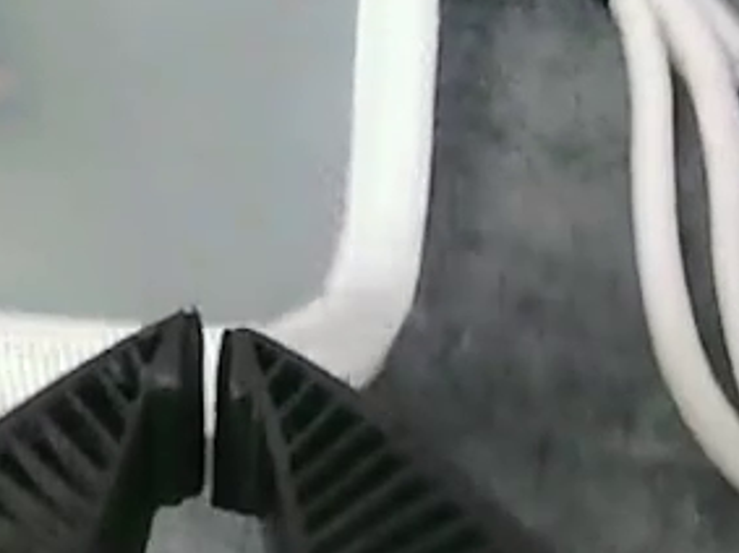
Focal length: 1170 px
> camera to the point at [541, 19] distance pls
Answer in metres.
I'd say 0.179 metres.
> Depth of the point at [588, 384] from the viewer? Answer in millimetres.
About 164 millimetres from the camera.
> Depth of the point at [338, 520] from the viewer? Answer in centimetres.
That's 10.0 centimetres.
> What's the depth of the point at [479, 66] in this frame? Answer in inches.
Estimated at 7.0 inches.
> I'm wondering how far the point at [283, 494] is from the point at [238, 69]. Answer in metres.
0.091 metres or so.
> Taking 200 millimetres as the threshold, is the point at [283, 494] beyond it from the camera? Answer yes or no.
No.
